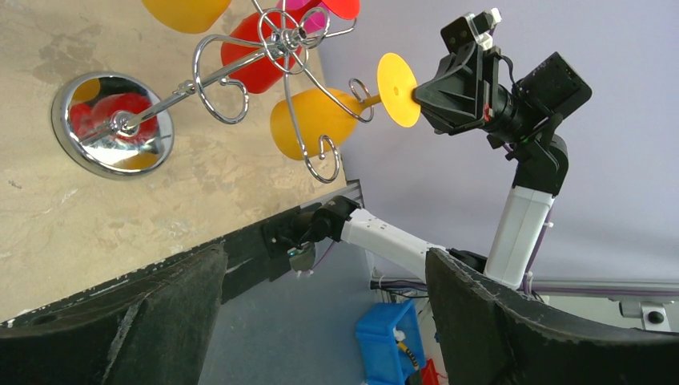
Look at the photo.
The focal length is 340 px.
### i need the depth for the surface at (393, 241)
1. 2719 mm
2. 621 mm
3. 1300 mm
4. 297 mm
2. 621 mm

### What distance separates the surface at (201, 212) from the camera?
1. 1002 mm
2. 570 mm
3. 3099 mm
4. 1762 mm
2. 570 mm

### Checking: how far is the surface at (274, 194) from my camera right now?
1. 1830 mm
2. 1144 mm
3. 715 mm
3. 715 mm

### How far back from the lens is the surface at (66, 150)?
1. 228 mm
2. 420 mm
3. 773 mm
2. 420 mm

